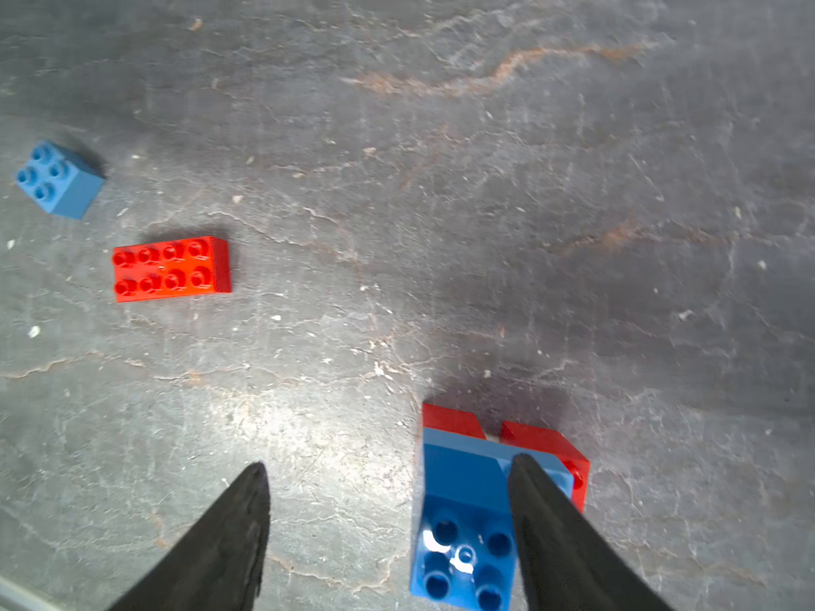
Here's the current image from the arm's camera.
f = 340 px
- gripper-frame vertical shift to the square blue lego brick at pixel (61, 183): Up by 0.051 m
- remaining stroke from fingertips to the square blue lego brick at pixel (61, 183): 0.157 m
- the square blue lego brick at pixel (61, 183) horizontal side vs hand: Left
